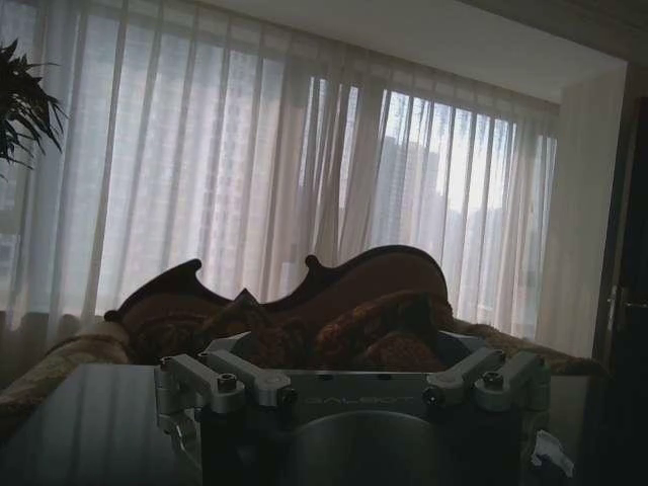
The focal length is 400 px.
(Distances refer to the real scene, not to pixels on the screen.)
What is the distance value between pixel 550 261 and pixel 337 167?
4.856 ft

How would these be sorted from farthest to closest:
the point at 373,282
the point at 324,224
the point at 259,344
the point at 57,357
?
the point at 324,224 > the point at 373,282 > the point at 259,344 > the point at 57,357

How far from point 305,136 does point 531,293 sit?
85.33 inches

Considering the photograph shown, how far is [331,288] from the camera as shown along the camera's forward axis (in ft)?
6.520

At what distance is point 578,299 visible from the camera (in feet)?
7.496

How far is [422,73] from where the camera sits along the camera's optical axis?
9.227ft

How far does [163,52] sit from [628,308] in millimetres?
2897

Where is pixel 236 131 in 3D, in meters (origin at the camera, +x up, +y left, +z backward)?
(0.701, 0.537, -2.414)

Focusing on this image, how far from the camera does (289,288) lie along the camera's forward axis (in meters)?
2.541

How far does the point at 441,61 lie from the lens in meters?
2.480

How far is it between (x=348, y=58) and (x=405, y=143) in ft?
2.234

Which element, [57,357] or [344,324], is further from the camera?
[344,324]

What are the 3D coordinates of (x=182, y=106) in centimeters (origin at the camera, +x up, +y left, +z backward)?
(81.6, 82.8, -231.4)

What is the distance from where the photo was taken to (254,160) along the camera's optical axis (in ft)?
8.044

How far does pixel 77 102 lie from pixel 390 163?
1908 millimetres

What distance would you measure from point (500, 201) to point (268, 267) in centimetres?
183.9

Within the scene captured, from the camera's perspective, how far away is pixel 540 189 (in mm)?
3164

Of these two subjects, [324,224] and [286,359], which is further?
[324,224]

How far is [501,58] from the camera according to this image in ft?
7.579

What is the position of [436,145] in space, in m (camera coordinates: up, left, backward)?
(0.731, -0.804, -2.865)

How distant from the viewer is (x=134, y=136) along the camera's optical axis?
224.0cm

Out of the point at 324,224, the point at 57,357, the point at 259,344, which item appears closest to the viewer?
the point at 57,357
